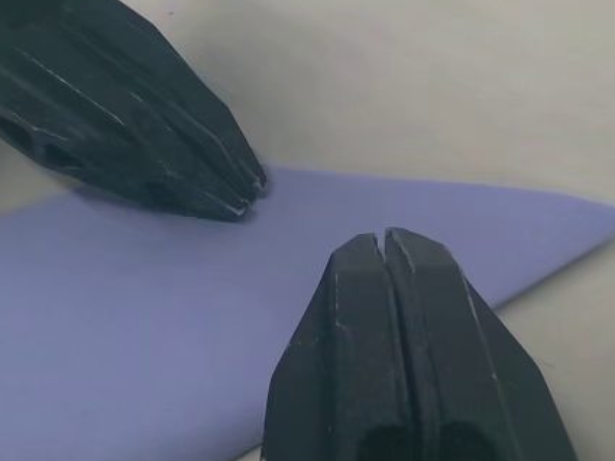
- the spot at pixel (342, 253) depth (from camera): 82 millimeters
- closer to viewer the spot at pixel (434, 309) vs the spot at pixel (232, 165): The spot at pixel (434, 309)
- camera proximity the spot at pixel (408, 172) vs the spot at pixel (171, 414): The spot at pixel (171, 414)
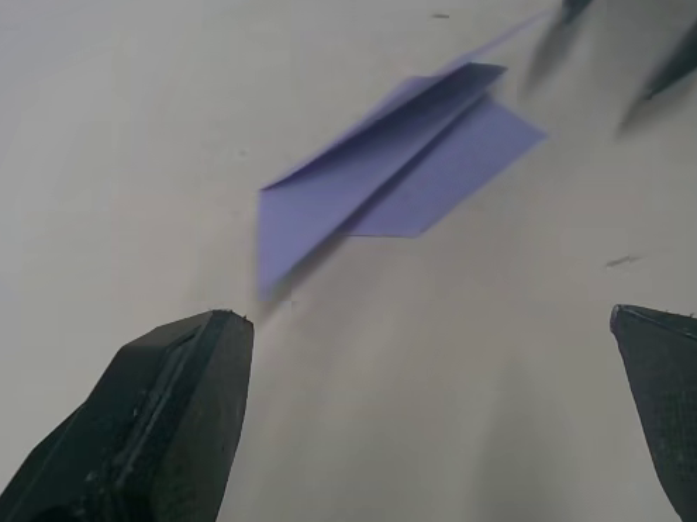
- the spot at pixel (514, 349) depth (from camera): 170 millimeters
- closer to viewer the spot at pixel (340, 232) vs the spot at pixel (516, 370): The spot at pixel (516, 370)
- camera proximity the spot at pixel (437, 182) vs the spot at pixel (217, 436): The spot at pixel (217, 436)
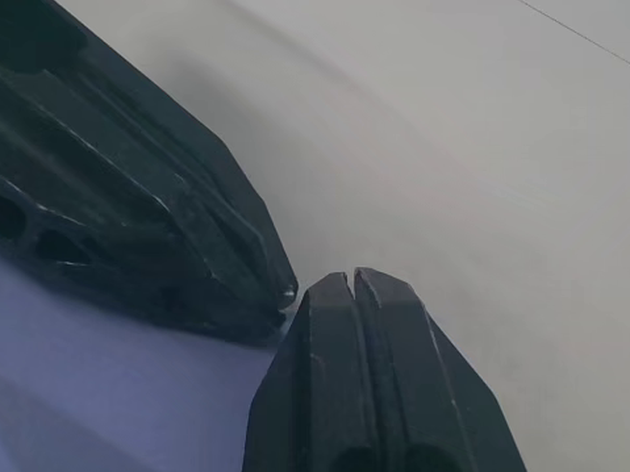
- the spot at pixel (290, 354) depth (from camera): 71 millimeters
